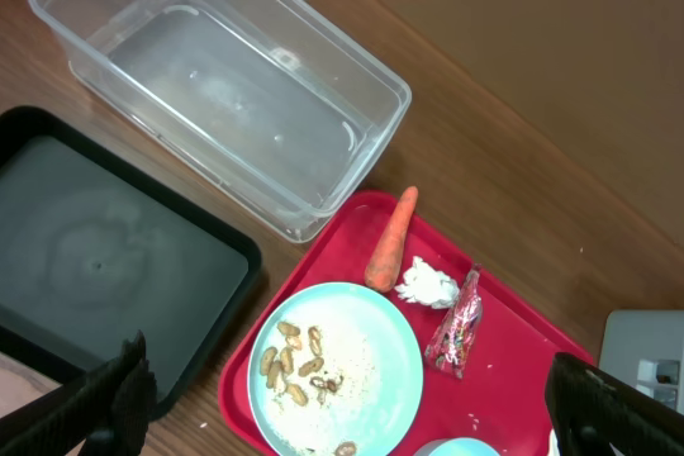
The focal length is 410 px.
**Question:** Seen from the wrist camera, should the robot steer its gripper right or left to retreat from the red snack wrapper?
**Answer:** left

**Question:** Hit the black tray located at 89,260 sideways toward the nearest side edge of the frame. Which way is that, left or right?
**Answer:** left

